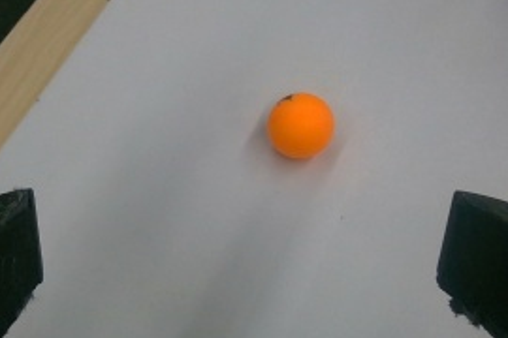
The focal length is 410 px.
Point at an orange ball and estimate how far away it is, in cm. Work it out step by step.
Pixel: (301, 122)
Edges: (276, 150), (324, 102)
Span in the image = √((324 − 276)² + (150 − 102)²) = 68 px
True span ≈ 4.0 cm
Distance = focal length × true span / span in the image = 410 × 4.0 / 68 = 24.1 cm
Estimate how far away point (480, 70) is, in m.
0.270
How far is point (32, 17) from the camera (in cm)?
39.7
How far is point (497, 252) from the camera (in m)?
0.067
